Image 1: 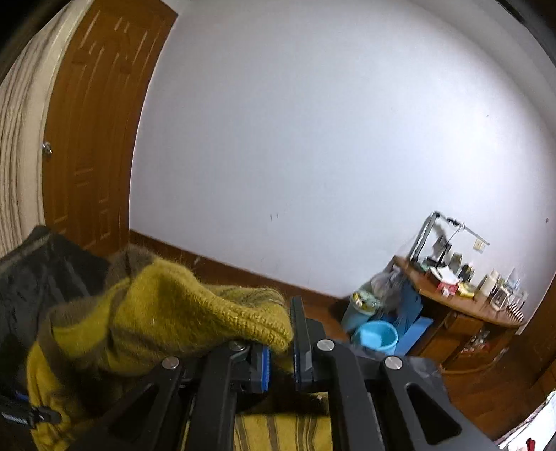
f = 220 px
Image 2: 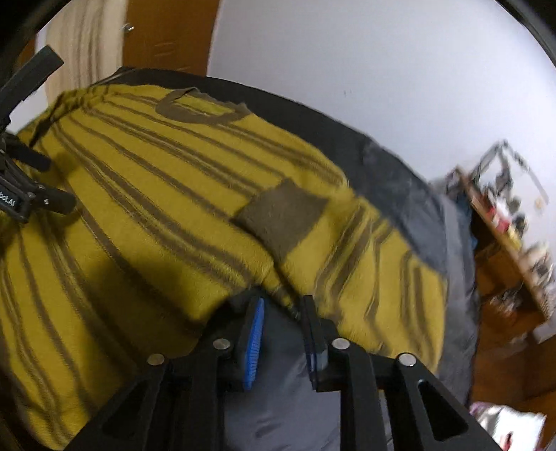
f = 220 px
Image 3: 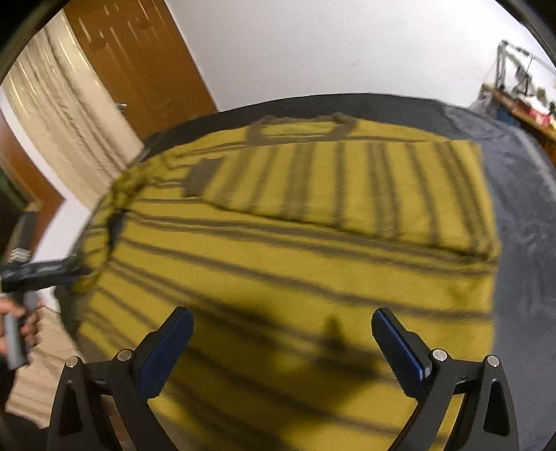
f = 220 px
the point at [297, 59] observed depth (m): 1.196
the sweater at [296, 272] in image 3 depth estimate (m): 0.154
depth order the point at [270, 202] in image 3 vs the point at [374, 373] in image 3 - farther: point at [270, 202] in image 3
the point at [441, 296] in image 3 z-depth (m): 0.109
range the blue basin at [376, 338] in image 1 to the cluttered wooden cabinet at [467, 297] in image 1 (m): 0.760
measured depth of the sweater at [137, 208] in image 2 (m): 0.163
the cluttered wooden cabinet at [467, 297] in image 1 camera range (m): 1.056
